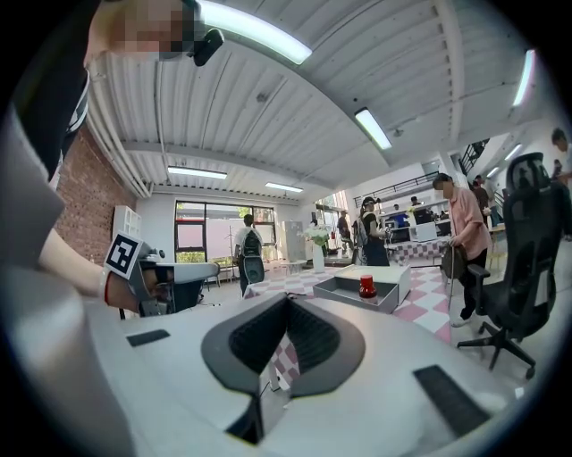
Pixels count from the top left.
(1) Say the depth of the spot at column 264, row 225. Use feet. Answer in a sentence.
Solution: From the viewpoint of this photo, the spot at column 264, row 225 is 17.1 feet away.
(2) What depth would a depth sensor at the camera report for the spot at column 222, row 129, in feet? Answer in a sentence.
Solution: From the lens, the spot at column 222, row 129 is about 6.1 feet away.
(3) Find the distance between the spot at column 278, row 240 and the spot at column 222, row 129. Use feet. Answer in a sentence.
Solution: The spot at column 222, row 129 lies at a distance from the spot at column 278, row 240 of about 13.6 feet.
